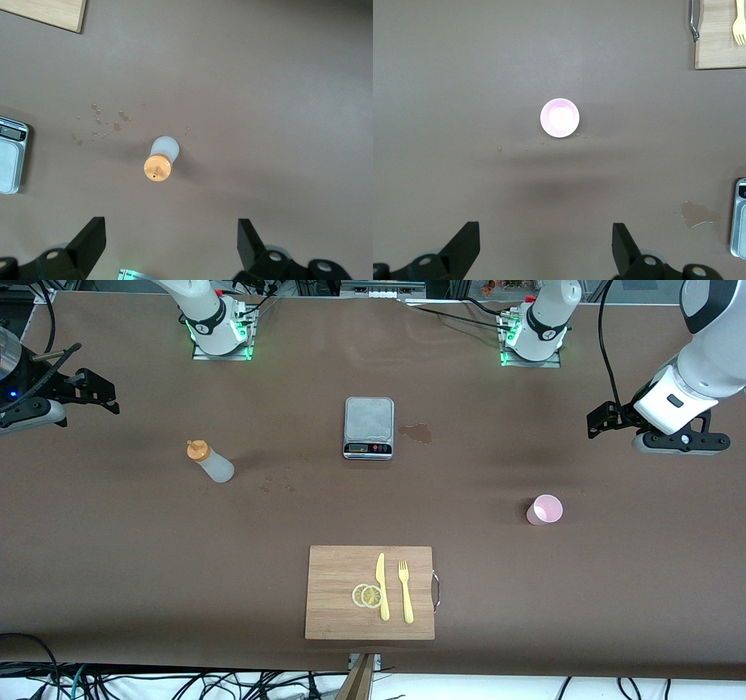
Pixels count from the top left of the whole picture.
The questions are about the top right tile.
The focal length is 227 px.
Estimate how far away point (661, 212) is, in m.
0.563
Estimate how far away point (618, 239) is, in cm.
13.1
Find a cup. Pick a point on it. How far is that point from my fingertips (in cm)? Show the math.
Where the fingertips would meet: at (547, 228), depth: about 16.4 cm
Cup: at (559, 118), depth: about 51.6 cm
Forward = object depth - fingertip depth = 51.6 - 16.4 = 35.2 cm
Right of the fingertips: about 0.7 cm
Down from the fingertips: about -11.8 cm
Total distance = sqrt(forward^2 + right^2 + down^2) = sqrt(35.2^2 + 0.7^2 + (-11.8)^2) = 37.1 cm
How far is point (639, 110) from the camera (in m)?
0.520
